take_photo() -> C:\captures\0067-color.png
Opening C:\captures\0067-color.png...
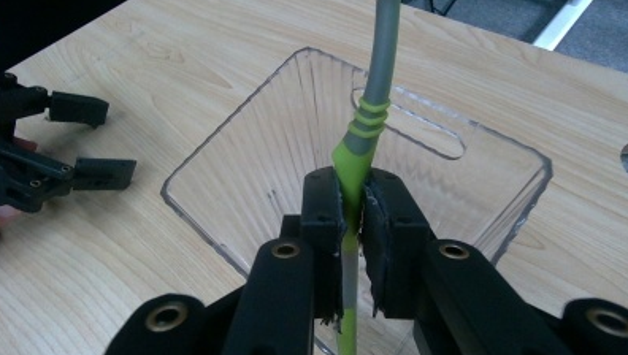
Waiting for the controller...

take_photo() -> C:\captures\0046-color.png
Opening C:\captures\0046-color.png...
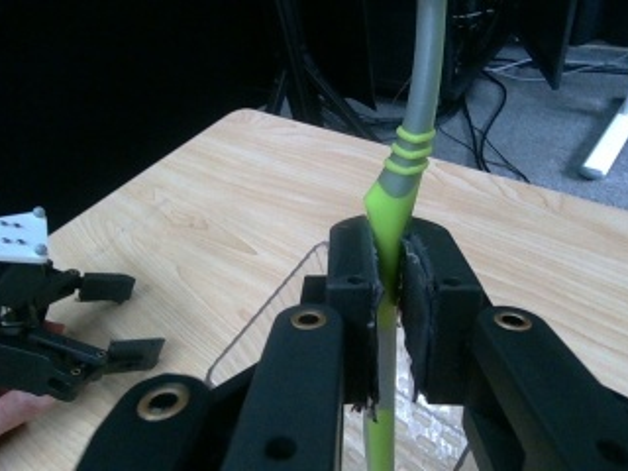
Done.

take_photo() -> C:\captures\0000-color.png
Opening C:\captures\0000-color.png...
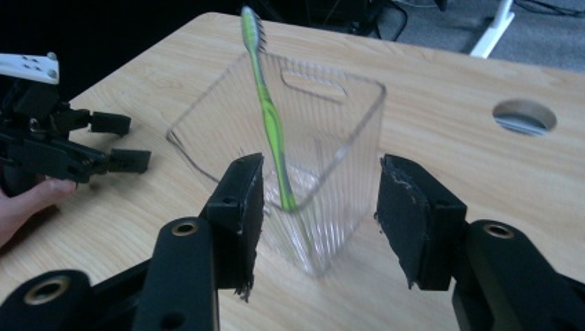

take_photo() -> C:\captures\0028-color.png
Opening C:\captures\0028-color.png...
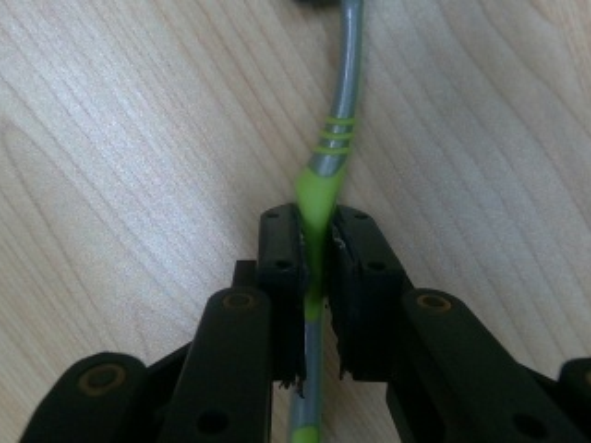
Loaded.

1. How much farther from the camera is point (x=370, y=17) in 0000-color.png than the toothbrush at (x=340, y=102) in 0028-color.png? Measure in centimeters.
145.7 centimeters
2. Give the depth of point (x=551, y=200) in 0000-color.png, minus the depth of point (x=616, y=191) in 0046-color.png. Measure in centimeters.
-95.3 centimeters
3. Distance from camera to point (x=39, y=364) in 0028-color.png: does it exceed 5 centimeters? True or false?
True
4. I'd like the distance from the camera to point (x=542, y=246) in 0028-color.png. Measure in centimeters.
11.5 centimeters
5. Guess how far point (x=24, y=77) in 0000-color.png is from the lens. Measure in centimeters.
23.8 centimeters
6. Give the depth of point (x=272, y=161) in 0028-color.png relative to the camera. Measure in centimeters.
10.5 centimeters
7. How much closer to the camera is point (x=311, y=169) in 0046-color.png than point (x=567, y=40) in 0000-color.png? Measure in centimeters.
79.9 centimeters
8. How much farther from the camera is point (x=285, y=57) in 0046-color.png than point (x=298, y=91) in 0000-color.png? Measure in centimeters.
121.9 centimeters
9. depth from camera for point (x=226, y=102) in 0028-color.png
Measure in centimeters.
10.1 centimeters
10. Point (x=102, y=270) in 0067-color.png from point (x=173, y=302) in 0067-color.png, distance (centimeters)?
20.9 centimeters
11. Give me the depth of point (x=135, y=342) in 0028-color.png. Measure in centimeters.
11.1 centimeters
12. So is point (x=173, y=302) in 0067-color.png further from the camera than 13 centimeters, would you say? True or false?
False
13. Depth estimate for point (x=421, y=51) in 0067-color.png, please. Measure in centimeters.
32.3 centimeters
